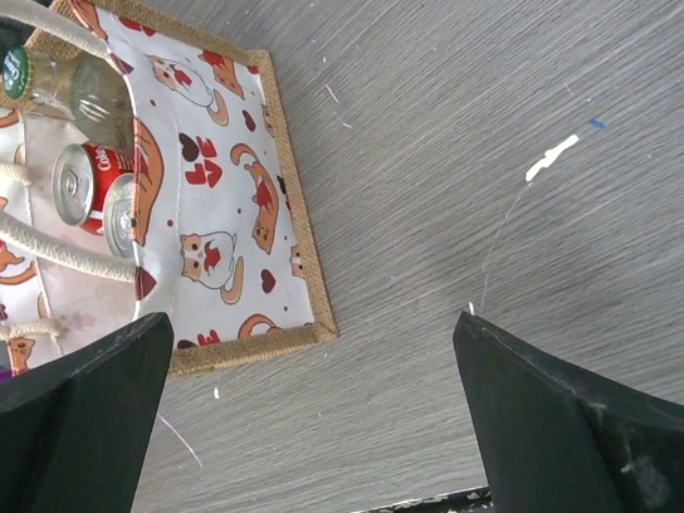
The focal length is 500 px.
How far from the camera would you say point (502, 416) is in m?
0.115

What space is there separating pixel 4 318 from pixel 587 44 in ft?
1.240

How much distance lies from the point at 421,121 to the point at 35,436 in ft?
0.889

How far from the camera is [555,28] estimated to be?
0.262 meters

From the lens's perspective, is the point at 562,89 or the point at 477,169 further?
the point at 477,169

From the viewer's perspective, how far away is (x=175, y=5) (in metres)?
0.430

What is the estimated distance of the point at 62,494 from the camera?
3.31 inches

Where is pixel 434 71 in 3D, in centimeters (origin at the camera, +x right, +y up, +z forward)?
(5.5, 11.0, 29.8)

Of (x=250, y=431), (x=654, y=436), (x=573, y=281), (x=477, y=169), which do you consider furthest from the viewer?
(x=250, y=431)

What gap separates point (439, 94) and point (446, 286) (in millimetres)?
113

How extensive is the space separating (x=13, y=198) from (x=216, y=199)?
0.553ft

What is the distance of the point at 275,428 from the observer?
1.214ft

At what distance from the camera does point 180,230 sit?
245 mm

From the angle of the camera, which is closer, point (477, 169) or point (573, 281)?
point (573, 281)

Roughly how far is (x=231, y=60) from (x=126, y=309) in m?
0.195

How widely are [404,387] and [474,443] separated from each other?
0.170 ft

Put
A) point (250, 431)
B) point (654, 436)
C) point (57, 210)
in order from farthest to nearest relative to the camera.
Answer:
1. point (250, 431)
2. point (57, 210)
3. point (654, 436)

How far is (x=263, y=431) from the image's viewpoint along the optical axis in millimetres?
377

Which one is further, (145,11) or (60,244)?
(145,11)

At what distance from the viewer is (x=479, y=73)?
284 mm

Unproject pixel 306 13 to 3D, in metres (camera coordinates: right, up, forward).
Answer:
(-0.025, 0.172, 0.351)

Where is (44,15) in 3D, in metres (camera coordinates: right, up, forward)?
(-0.126, 0.102, 0.204)

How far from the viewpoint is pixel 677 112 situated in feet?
0.766
